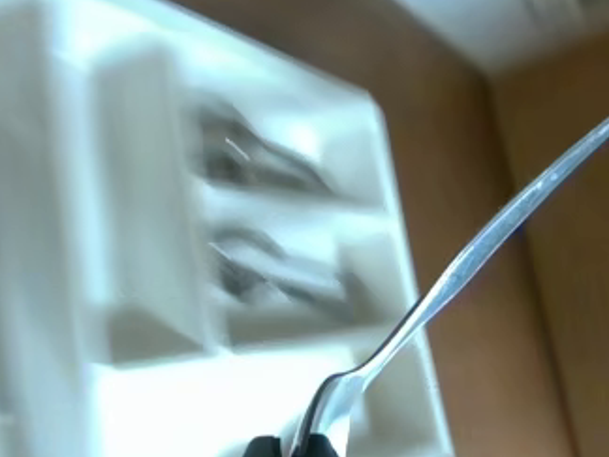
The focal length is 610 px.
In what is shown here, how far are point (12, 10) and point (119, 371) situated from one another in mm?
192

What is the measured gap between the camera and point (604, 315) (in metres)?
0.93

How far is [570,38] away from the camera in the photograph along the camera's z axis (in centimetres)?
98.0

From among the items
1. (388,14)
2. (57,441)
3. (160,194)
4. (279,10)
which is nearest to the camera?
(57,441)

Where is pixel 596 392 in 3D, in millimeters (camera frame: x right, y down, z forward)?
(444, 250, 922)

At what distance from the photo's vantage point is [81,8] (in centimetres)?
32.4

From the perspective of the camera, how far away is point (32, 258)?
0.31 meters

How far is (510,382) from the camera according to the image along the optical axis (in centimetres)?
78.0

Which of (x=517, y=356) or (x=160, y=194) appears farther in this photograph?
(x=517, y=356)

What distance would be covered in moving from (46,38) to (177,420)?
0.734ft

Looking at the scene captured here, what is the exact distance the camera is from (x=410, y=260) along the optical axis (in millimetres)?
646

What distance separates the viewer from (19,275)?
0.30 m

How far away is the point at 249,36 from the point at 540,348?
2.152ft

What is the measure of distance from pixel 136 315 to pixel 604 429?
0.83m

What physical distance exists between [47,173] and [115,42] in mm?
90

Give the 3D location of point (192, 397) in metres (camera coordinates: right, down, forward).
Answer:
(-0.068, 0.102, 0.364)

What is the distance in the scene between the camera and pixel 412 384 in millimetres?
522

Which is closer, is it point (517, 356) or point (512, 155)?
point (517, 356)

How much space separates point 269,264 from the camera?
0.46 meters

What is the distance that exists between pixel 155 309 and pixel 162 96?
134 millimetres

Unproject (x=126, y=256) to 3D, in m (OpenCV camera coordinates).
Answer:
(-0.104, 0.017, 0.355)

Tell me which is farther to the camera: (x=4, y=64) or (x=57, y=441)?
(x=4, y=64)

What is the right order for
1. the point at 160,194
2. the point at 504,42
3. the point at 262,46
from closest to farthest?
the point at 160,194 < the point at 262,46 < the point at 504,42
